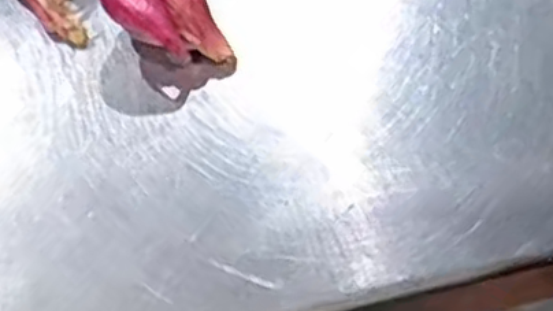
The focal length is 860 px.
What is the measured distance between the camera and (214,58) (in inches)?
10.37

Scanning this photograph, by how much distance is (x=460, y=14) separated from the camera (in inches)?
25.56

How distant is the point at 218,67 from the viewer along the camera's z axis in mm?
266

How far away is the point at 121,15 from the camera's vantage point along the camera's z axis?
0.251 m

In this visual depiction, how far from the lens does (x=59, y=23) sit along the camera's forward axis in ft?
0.887

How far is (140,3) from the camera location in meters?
0.248

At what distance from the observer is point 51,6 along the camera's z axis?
27.0cm
